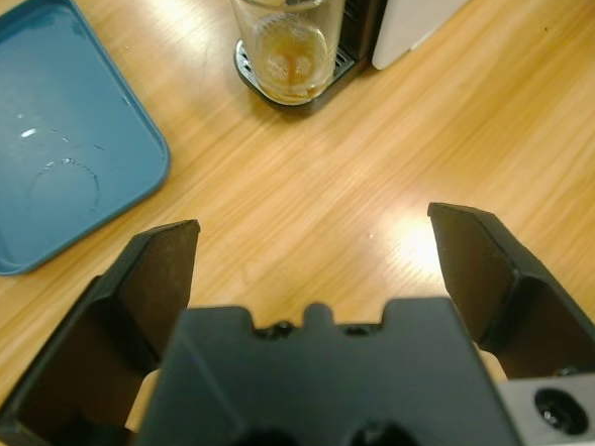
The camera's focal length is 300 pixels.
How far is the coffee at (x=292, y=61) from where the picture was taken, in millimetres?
Estimated at 201 millimetres.
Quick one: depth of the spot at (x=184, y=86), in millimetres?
That's 278 millimetres.
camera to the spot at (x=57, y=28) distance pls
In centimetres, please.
It's about 29.3 centimetres away.
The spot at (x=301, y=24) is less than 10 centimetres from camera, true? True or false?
False
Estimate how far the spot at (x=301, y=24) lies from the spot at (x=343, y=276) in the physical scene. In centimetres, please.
About 16.8 centimetres.
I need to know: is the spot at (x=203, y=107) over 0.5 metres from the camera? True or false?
False
